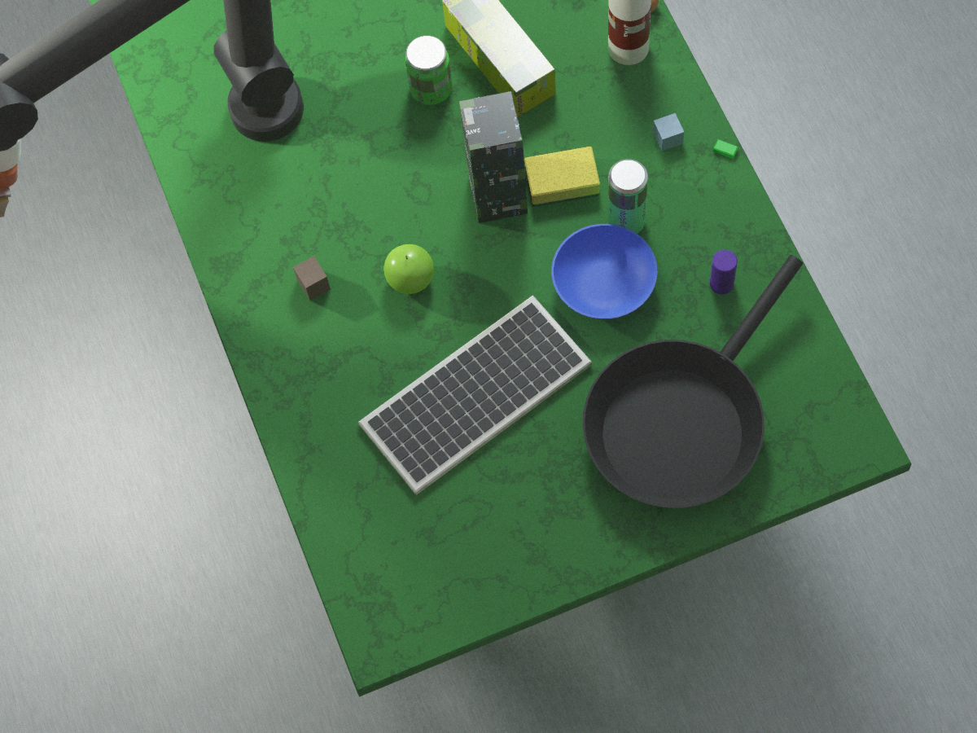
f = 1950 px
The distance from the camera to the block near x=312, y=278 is 2.69 meters.
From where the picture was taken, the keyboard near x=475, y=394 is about 2.63 meters away.
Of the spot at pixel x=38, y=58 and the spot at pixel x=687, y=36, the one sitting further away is the spot at pixel x=687, y=36.
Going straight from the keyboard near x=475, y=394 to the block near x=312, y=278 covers 0.28 meters.
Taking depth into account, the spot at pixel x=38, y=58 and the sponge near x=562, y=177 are 0.74 meters apart.
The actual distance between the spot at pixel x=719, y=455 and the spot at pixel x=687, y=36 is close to 1.21 meters.
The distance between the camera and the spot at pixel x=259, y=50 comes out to 2.66 meters.
